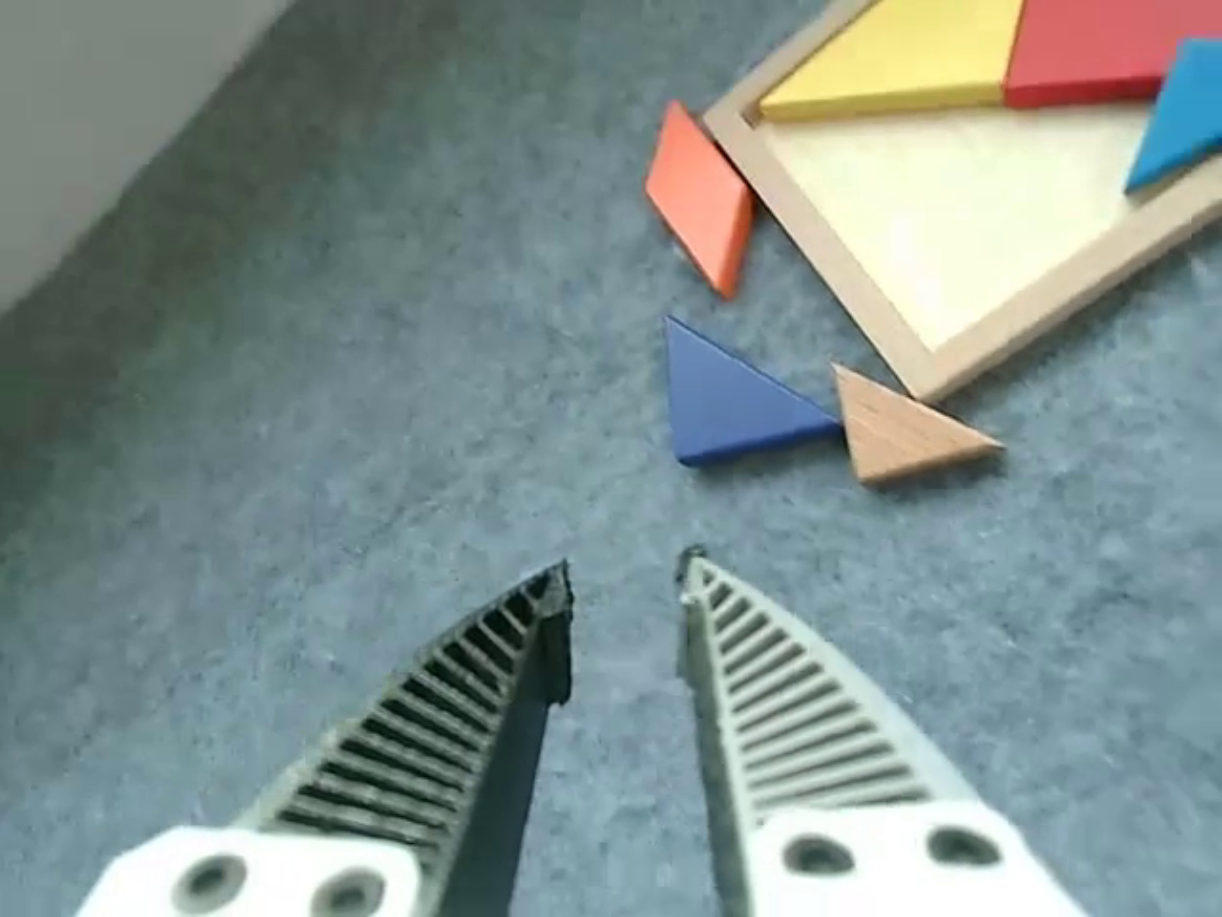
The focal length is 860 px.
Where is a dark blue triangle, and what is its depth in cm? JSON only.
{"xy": [736, 402], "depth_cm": 23.8}
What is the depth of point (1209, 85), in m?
0.188
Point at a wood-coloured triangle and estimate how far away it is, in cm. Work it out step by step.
Pixel: (907, 428)
Edges: (883, 481), (919, 403)
Apparent span = sqrt((919 - 883)^2 + (481 - 403)^2) = 86 px
True span ≈ 2.1 cm
Distance from the camera = focal length * true span / apparent span = 860 * 2.1 / 86 = 21.0 cm
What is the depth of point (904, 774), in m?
0.083
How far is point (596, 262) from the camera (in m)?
0.287
